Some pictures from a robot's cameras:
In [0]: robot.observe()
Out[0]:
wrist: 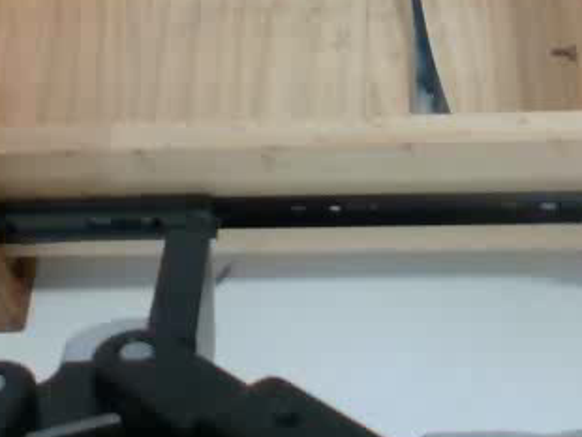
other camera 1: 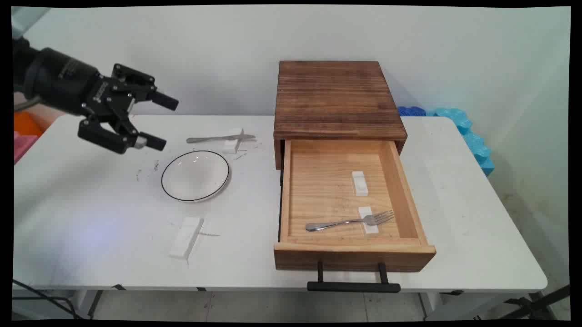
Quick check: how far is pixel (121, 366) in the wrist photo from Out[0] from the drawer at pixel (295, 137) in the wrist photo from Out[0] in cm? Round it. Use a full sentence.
Measured point to point, pixel (121, 366) in the wrist photo from Out[0] and the drawer at pixel (295, 137) in the wrist photo from Out[0] are 34 cm apart.
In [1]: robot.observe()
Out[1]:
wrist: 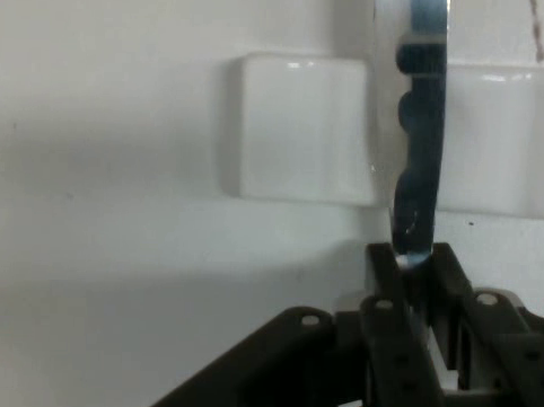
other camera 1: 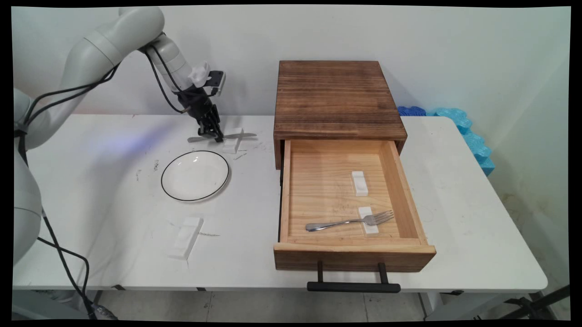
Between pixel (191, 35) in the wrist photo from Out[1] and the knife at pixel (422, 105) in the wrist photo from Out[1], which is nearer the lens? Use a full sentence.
Between the knife at pixel (422, 105) in the wrist photo from Out[1] and pixel (191, 35) in the wrist photo from Out[1], the one closer to the camera is the knife at pixel (422, 105) in the wrist photo from Out[1].
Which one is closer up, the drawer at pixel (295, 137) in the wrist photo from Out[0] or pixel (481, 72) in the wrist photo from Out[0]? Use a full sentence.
Weighing the drawer at pixel (295, 137) in the wrist photo from Out[0] against pixel (481, 72) in the wrist photo from Out[0] for camera distance, the nearer is the drawer at pixel (295, 137) in the wrist photo from Out[0].
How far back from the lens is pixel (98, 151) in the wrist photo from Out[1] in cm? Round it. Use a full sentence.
The depth at pixel (98, 151) in the wrist photo from Out[1] is 21 cm.
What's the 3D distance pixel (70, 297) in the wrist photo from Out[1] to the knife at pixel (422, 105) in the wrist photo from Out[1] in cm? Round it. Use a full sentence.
From pixel (70, 297) in the wrist photo from Out[1] to the knife at pixel (422, 105) in the wrist photo from Out[1] it is 12 cm.
